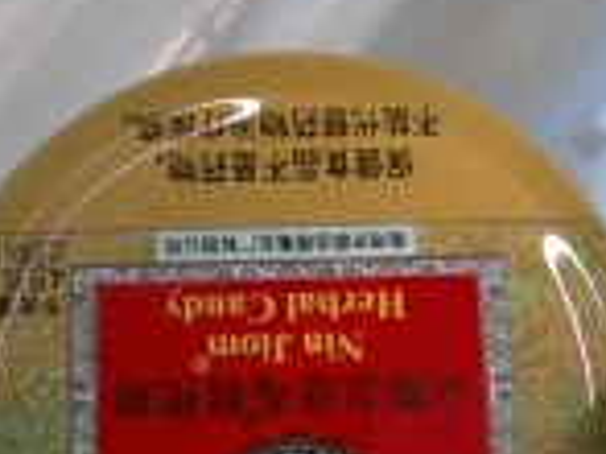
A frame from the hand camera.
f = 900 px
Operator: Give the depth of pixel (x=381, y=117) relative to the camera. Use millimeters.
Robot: 83mm.
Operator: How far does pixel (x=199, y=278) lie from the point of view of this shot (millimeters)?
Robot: 78mm.
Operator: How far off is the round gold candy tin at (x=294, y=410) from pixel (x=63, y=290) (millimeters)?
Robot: 22mm.
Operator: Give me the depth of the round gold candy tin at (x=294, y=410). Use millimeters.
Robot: 76mm.
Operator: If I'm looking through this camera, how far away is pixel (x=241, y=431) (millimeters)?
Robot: 75mm.
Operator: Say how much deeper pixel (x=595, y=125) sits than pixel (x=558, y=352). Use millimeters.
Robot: 66mm.
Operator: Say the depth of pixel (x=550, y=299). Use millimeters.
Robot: 82mm.
